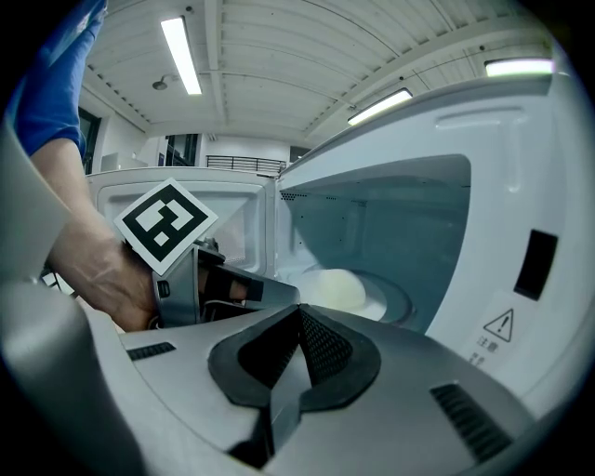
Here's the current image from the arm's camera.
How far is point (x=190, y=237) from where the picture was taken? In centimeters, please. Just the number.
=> 10
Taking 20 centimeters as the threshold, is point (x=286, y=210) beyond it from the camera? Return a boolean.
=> true
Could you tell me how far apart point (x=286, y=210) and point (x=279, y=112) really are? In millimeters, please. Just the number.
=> 3198
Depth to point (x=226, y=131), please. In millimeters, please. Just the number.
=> 2484
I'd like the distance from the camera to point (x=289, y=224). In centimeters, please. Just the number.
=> 31
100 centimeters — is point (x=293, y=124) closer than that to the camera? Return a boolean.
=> false
